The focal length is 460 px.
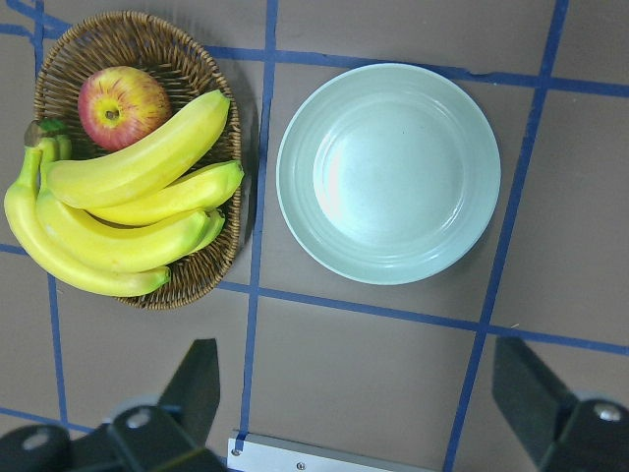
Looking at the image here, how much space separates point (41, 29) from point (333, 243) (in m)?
0.351

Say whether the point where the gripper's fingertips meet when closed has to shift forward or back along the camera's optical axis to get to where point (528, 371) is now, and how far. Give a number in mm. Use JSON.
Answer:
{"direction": "back", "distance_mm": 40}

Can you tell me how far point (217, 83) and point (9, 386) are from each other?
1.610 ft

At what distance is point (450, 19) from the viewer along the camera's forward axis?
38.4cm

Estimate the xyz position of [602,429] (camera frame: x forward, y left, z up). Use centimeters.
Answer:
(9.3, -5.7, -4.0)

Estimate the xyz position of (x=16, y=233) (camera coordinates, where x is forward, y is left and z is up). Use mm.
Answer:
(428, 286, 1)

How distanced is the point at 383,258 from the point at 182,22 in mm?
287

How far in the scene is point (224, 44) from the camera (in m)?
0.419

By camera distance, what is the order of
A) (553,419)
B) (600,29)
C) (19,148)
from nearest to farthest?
1. (553,419)
2. (600,29)
3. (19,148)

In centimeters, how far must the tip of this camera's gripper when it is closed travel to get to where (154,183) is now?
28.1

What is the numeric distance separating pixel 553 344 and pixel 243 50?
41.0 centimetres

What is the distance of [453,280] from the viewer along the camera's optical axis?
0.450m

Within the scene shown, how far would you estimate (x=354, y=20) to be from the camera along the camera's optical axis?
396mm

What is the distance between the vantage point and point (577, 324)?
1.455 feet

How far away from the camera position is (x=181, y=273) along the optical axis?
474 mm

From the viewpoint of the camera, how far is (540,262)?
0.431 m

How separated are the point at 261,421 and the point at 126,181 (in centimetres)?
32.1

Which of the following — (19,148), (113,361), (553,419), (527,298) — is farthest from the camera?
(113,361)

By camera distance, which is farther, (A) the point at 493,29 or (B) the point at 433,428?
(B) the point at 433,428

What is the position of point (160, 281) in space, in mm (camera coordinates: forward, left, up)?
(444, 156, -46)

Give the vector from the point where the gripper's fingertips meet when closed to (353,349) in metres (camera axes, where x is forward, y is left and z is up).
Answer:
(0.331, -0.021, -0.084)

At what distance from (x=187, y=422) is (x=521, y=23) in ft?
1.298

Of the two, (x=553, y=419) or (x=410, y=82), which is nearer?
(x=553, y=419)

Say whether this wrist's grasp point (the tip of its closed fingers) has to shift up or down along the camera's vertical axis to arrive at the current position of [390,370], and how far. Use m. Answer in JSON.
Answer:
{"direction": "down", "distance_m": 0.106}

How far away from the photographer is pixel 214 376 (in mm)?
139

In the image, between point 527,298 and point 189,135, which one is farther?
point 527,298

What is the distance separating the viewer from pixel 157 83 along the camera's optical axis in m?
0.403
